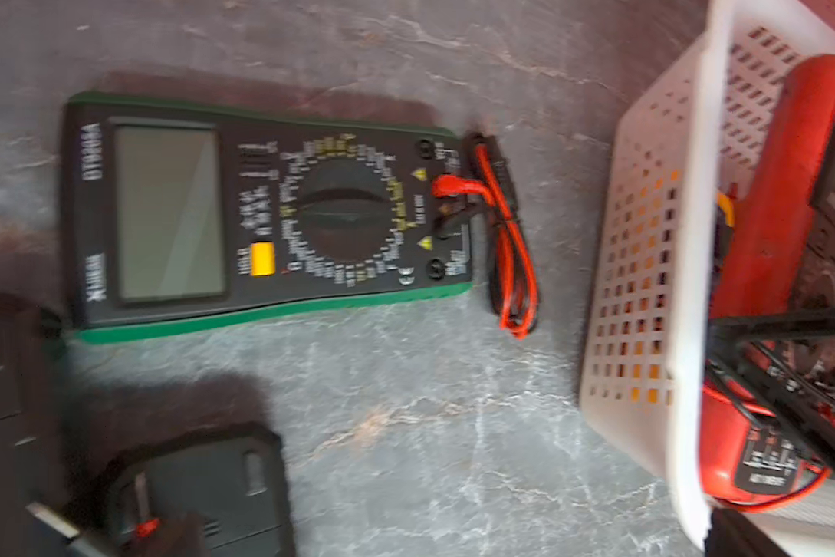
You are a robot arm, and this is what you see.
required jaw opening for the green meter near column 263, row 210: 7.8 centimetres
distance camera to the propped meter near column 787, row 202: 22.2 centimetres
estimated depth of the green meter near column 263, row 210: 21.3 centimetres
